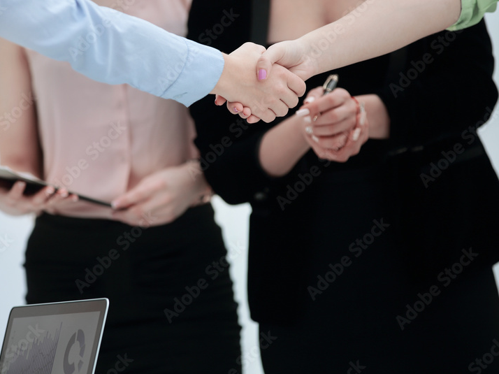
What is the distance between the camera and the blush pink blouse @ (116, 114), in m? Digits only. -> 1.7
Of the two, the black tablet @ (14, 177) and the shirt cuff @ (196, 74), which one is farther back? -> black tablet
